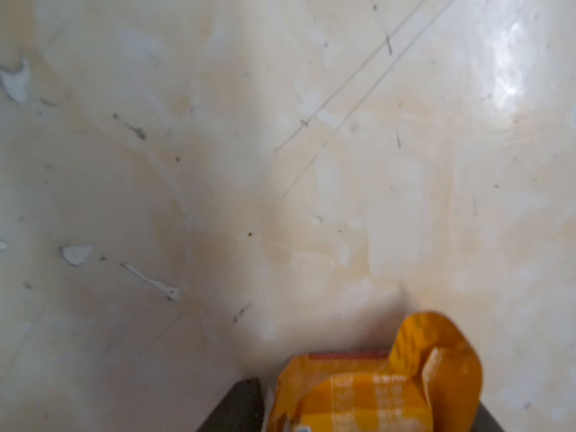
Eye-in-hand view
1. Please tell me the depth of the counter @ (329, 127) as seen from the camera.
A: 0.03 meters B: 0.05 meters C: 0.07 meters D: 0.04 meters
C
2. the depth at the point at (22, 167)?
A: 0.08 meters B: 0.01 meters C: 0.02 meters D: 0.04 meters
A
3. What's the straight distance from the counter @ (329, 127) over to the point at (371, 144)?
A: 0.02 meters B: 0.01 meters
B
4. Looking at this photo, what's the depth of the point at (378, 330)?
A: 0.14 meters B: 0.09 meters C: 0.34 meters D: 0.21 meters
B
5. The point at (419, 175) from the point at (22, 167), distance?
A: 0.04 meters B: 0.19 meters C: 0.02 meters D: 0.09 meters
D
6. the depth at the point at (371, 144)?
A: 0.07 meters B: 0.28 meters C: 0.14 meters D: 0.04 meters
A
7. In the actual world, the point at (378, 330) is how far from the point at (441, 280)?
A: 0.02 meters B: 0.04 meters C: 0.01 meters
A
